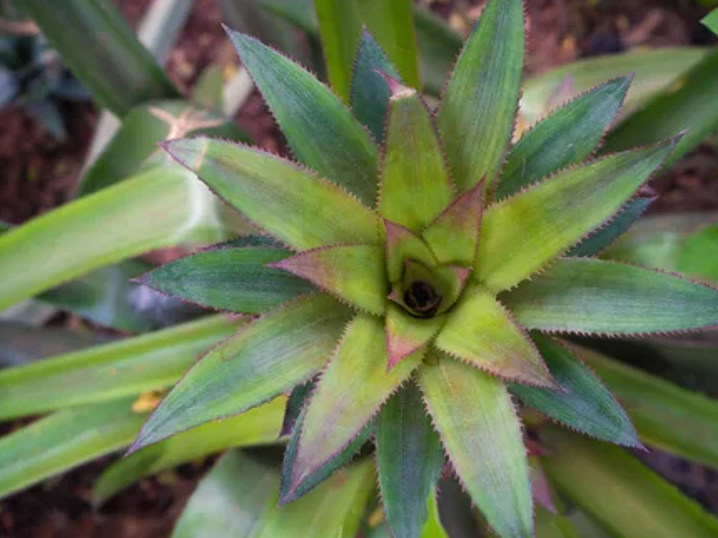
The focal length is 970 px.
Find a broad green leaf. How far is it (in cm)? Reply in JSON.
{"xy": [616, 301], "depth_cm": 34.6}
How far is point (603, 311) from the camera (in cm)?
34.6
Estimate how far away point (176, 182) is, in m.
0.478
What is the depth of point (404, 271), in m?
0.369
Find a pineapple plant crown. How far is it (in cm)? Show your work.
Position in the image: (423, 274)
Opposite edges: (137, 440), (673, 144)
Apparent size = sqrt((673 - 137)^2 + (440 - 144)^2) = 612 px
True size ≈ 22.2 cm
Distance from the camera = focal length * true size / apparent size = 970 * 22.2 / 612 = 35.2 cm
